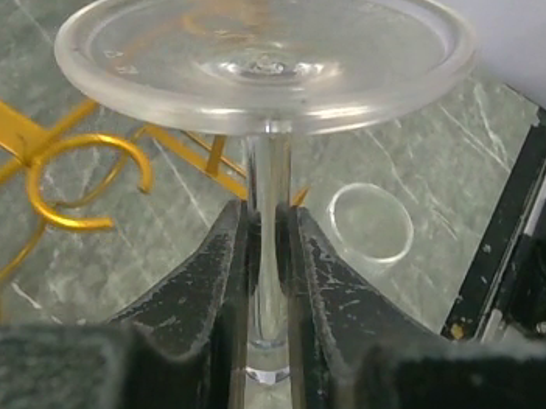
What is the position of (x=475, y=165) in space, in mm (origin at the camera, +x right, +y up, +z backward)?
(237, 46, -709)

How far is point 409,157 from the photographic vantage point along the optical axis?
68.6 centimetres

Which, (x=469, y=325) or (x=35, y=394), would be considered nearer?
(x=35, y=394)

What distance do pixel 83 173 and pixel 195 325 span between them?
0.50m

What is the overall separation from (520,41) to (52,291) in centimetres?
66.8

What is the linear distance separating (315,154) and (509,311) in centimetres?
24.9

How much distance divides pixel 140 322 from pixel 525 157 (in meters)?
0.74

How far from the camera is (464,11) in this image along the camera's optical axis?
0.82 m

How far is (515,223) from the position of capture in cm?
69.5

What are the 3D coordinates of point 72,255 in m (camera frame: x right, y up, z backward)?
(-0.167, -0.042, -0.514)

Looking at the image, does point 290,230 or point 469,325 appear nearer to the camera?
point 290,230

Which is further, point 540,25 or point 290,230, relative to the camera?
point 540,25

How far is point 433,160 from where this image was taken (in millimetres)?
693

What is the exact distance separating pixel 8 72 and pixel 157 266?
25.2 centimetres

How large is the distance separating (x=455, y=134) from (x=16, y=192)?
49.1cm

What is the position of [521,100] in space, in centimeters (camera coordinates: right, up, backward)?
(33.6, 14.1, -80.6)

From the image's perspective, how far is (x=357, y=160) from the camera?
2.166 feet

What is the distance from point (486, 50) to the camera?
84.4 centimetres

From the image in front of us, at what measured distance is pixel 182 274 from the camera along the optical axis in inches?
4.45

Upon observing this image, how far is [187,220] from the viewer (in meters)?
0.56

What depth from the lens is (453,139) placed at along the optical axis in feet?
2.37

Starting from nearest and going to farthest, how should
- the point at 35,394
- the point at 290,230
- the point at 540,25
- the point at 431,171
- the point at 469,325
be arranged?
the point at 35,394
the point at 290,230
the point at 469,325
the point at 431,171
the point at 540,25

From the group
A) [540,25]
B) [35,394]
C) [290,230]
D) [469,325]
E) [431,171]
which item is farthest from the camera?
[540,25]
